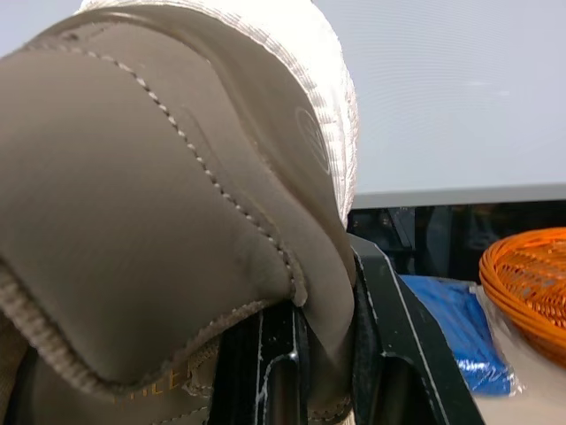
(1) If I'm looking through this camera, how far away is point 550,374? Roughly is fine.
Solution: ~340 millimetres
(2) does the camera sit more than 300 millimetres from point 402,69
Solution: yes
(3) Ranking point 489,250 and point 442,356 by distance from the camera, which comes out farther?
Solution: point 489,250
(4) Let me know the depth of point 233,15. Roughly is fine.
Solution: ~88 millimetres
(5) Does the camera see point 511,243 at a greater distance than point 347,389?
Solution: yes
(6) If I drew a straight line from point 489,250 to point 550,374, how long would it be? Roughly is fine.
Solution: ~146 millimetres
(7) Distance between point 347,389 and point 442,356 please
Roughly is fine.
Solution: ~23 millimetres
